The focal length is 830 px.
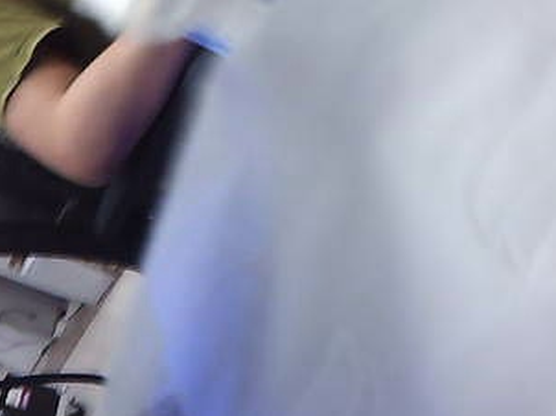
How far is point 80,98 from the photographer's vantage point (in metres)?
0.760

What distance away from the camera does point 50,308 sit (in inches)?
174.61

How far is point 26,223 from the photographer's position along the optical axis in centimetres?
108.3

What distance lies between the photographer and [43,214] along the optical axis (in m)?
1.077

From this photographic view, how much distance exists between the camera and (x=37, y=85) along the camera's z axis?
2.466 feet

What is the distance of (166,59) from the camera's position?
0.755 metres

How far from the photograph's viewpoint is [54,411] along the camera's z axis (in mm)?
3360

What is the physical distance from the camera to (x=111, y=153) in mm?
798

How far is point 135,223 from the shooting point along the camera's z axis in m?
0.939

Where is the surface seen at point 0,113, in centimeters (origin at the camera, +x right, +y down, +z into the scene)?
(-25.8, -8.7, 76.0)

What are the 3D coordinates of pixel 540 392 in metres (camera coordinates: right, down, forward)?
(0.036, 0.025, 0.122)
